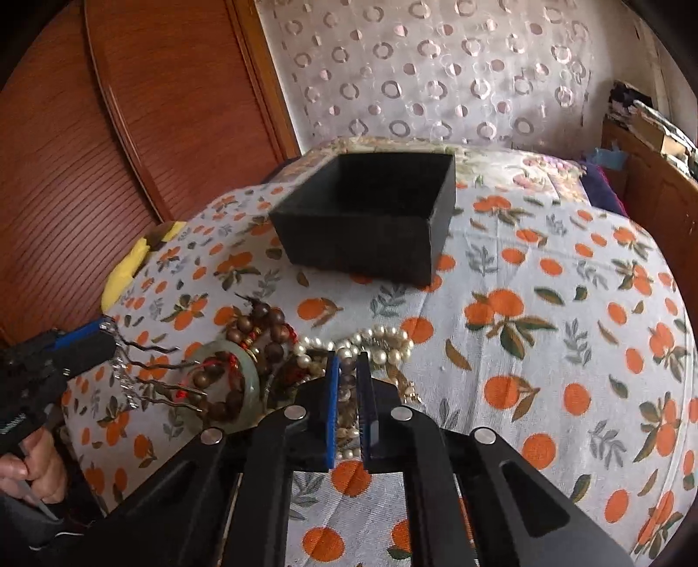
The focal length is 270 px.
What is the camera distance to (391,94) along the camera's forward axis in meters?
1.542

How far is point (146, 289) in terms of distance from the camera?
0.287m

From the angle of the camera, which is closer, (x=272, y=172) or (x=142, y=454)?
(x=142, y=454)

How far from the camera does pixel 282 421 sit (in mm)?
74

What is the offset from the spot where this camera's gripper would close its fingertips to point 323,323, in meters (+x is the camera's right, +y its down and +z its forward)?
(-0.018, -0.016, 0.059)

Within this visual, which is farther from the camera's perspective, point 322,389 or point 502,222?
point 502,222

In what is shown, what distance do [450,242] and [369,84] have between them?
1996 mm

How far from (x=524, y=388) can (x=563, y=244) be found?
5.93 inches

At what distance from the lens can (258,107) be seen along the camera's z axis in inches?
39.59

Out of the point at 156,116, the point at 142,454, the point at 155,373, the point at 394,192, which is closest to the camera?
the point at 142,454

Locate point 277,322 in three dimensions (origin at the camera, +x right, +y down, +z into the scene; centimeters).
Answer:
(-4.9, 2.0, 18.2)

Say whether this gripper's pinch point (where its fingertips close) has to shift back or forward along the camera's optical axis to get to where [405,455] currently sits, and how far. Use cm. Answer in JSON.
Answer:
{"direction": "back", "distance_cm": 6.2}

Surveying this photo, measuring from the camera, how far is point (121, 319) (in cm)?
25.8

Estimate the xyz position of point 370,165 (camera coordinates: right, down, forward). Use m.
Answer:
(0.023, -0.134, 0.258)

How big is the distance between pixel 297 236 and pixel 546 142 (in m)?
2.095

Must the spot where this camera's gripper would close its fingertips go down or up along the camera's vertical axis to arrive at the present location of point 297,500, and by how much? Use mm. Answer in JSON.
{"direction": "down", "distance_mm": 72}

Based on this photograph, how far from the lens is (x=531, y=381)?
0.405 ft

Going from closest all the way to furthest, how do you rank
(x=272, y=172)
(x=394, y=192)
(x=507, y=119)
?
(x=394, y=192) < (x=272, y=172) < (x=507, y=119)

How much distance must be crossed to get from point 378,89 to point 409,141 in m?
0.805

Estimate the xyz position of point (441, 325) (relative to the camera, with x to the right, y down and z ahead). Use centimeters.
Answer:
(6.0, 2.0, 16.5)

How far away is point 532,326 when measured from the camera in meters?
0.146

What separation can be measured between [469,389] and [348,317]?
9.4 cm

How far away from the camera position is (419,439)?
6.7cm

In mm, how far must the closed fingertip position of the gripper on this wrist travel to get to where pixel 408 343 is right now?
45

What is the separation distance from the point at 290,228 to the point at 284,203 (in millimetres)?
29

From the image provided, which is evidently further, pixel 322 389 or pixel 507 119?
pixel 507 119

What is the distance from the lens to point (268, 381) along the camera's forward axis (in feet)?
0.494
